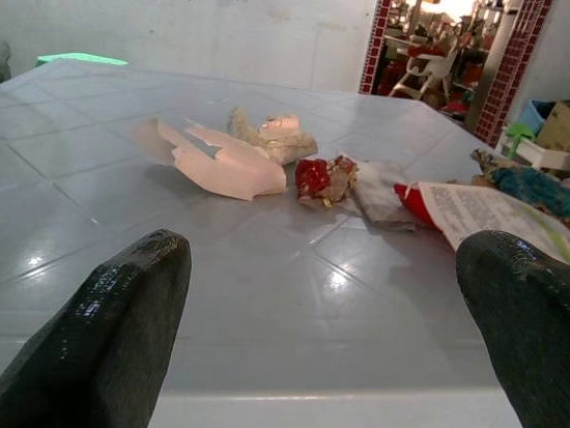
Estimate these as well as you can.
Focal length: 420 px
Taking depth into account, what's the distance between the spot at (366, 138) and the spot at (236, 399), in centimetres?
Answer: 50.4 cm
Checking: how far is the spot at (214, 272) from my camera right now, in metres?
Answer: 0.281 m
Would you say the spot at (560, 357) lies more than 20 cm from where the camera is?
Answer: no
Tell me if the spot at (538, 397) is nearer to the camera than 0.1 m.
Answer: yes
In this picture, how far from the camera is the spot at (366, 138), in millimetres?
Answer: 636 mm
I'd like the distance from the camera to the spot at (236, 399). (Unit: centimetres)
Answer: 19.7 cm
